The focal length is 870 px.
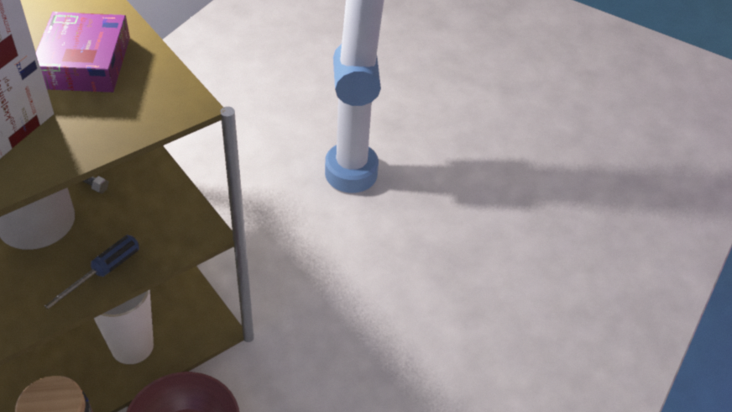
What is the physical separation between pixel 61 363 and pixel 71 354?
0.016 meters

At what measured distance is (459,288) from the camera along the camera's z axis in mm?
1141

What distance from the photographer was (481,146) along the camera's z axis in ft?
4.324

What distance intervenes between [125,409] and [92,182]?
0.264 metres

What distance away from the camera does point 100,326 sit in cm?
97.2

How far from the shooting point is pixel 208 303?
3.596ft

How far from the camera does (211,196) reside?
4.020 feet

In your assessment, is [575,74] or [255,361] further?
[575,74]

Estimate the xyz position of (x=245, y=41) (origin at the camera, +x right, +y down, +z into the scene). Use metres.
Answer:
(-0.201, -0.274, 1.456)

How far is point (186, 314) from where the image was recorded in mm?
1085

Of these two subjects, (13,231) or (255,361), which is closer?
(13,231)

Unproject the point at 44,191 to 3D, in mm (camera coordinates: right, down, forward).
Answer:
(-265, -12, 721)

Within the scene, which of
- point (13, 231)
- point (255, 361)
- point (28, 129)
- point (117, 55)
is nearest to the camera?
point (28, 129)

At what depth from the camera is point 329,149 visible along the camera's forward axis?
1.298m

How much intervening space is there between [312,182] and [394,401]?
0.364 meters

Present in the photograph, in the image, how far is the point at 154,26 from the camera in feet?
6.021

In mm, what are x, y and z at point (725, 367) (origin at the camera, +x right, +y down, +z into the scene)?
(807, 363, 1960)

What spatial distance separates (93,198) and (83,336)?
197 mm

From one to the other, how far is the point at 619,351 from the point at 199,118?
61.5 cm

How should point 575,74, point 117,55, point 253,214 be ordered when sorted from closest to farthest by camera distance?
point 117,55
point 253,214
point 575,74

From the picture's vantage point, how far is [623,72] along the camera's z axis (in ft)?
4.760

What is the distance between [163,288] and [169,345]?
8.6 centimetres

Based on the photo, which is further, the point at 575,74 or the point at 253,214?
the point at 575,74
